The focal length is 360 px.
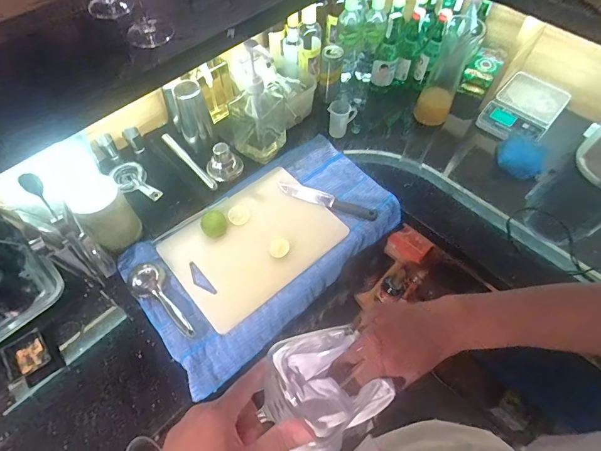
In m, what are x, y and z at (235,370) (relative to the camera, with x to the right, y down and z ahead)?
(-0.119, 0.264, 0.648)

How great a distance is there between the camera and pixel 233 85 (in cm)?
95.5

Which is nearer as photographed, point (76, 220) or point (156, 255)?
point (76, 220)

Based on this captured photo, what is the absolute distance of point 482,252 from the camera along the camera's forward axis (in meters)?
1.213

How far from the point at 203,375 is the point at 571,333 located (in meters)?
0.544

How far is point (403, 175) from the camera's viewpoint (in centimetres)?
124.9

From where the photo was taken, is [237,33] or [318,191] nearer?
[237,33]

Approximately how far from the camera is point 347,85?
1126 millimetres

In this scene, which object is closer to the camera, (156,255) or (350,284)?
(156,255)

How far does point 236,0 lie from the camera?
0.722m

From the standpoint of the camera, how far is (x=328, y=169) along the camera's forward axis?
895 millimetres

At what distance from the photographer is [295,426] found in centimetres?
27.8

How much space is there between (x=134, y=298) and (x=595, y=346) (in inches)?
28.06

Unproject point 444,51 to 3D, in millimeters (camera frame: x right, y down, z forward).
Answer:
(378, -458, 934)

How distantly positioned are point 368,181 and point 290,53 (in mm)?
441

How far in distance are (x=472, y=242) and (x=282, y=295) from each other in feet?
2.634

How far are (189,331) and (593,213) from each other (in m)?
1.033

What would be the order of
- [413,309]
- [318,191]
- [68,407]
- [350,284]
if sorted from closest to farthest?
[413,309] → [68,407] → [318,191] → [350,284]

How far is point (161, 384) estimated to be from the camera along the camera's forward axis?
2.073 feet

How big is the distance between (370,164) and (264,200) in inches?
23.35

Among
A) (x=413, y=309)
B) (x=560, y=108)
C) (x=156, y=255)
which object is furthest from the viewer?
(x=560, y=108)

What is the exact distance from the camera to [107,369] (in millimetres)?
646

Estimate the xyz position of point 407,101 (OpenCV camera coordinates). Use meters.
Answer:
(0.337, -0.389, 1.114)
